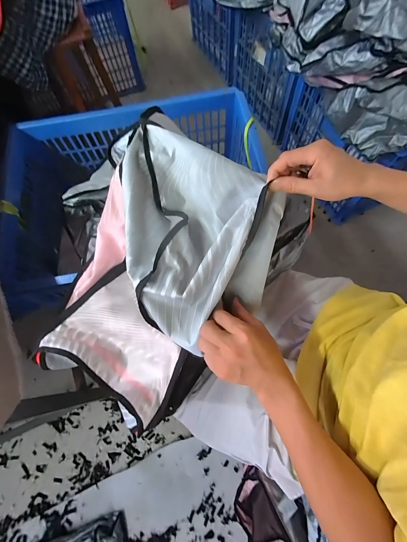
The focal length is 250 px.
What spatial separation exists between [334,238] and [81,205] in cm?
117.7

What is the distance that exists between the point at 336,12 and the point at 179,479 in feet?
5.500

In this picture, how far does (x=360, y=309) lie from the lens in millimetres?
454

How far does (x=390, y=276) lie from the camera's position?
1215 millimetres

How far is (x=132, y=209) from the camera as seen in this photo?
15.99 inches

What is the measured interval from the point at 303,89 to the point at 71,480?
1.892 meters

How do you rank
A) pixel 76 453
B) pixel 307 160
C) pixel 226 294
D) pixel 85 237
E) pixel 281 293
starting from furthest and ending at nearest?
1. pixel 76 453
2. pixel 85 237
3. pixel 281 293
4. pixel 226 294
5. pixel 307 160

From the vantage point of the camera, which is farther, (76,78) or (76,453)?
(76,78)

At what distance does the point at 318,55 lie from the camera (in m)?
0.820

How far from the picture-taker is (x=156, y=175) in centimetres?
44.6

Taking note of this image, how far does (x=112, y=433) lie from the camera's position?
1.020m

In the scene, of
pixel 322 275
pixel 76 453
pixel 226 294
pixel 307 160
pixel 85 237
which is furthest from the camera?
pixel 322 275

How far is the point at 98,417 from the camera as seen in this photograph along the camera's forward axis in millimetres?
1048

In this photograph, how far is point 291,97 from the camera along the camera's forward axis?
1.202m

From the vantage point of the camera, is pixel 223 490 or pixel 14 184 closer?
pixel 223 490

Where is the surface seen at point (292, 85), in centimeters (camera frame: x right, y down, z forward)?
(41.1, -86.0, 116.1)

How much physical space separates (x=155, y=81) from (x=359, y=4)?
1.383 meters

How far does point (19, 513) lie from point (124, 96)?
2145mm

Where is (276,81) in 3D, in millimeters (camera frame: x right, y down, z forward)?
(366, -950, 1251)

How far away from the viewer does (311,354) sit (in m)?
0.442

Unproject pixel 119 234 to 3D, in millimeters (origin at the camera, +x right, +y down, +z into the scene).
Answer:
(-165, -73, 494)

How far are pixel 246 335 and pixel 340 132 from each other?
35.98 inches

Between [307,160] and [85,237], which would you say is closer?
[307,160]
